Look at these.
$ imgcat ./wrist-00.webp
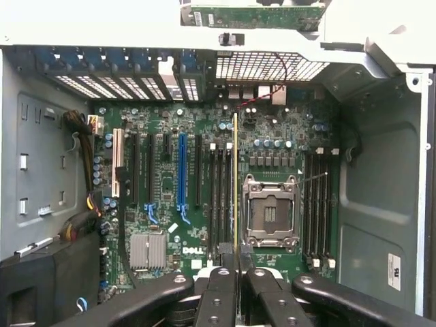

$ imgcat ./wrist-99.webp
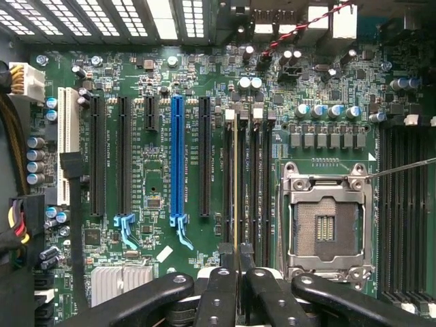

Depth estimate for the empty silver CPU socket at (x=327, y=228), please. Close to 211 mm.
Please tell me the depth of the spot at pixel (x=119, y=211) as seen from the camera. About 200 mm.
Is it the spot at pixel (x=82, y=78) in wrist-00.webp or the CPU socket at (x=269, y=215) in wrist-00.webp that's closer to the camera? The spot at pixel (x=82, y=78) in wrist-00.webp is nearer.
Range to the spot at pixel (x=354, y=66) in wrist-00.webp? Maybe 236 mm.
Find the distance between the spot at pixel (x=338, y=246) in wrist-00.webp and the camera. 352 mm.
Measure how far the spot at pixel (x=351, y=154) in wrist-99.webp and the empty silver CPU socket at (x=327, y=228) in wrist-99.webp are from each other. It comes to 62 mm.
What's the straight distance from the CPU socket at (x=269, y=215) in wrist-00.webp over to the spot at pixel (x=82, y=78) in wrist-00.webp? Around 266 mm, point to point.
